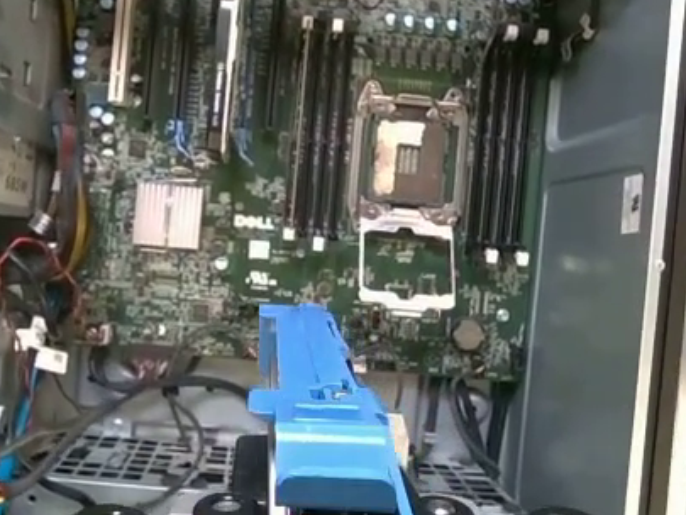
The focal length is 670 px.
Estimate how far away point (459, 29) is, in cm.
45.5
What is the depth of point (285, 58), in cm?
45.4
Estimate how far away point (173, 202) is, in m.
0.449
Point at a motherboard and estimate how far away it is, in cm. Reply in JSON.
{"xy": [317, 112], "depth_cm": 45.4}
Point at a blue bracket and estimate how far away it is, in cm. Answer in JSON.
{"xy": [336, 459], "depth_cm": 10.9}
